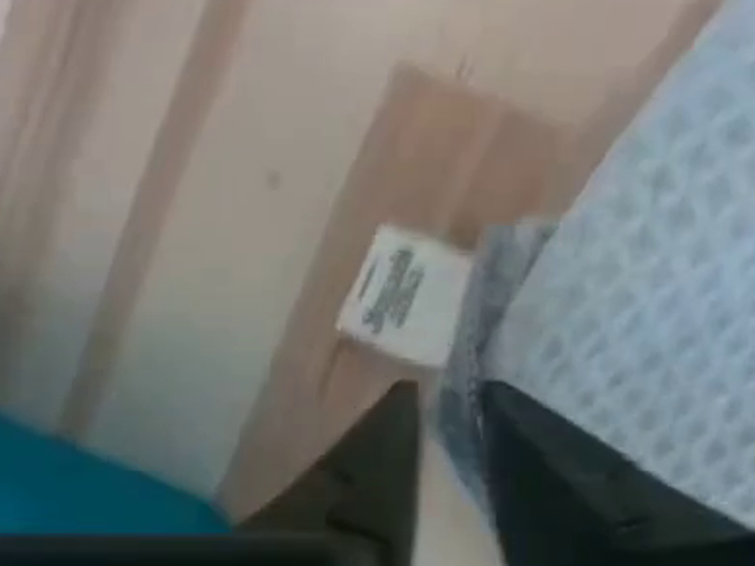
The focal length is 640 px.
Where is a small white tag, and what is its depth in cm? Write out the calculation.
Position in the image: (401, 304)
Edge pixels: (386, 352), (434, 240)
Apparent size = √((434 − 386)² + (352 − 240)²) = 122 px
True size ≈ 2.6 cm
Distance from the camera = focal length × true size ÷ apparent size = 640 × 2.6 ÷ 122 = 13.6 cm
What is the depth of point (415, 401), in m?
0.097
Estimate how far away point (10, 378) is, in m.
0.154
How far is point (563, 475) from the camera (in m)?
0.070
